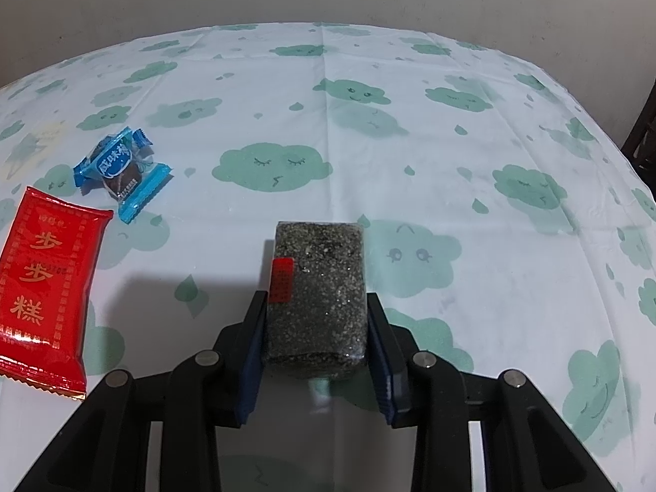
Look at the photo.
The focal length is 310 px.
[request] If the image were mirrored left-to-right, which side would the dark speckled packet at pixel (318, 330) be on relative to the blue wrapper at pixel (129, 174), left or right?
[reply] left
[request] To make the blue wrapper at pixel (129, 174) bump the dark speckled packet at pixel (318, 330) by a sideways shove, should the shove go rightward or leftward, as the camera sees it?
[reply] rightward
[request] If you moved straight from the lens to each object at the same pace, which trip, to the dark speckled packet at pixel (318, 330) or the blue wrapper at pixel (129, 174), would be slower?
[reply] the blue wrapper
